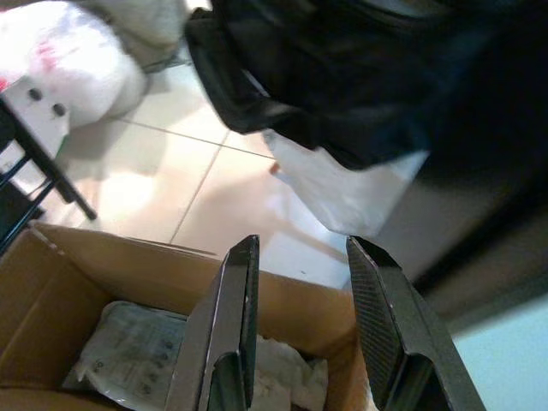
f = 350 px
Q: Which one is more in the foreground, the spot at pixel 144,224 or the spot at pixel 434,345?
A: the spot at pixel 434,345
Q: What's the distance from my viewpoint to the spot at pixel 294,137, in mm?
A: 465 mm
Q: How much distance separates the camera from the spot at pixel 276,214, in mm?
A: 900 mm
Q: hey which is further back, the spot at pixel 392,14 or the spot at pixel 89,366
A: the spot at pixel 89,366
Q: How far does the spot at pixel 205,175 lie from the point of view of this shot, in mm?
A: 957 mm
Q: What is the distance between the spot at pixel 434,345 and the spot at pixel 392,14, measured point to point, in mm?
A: 297 mm
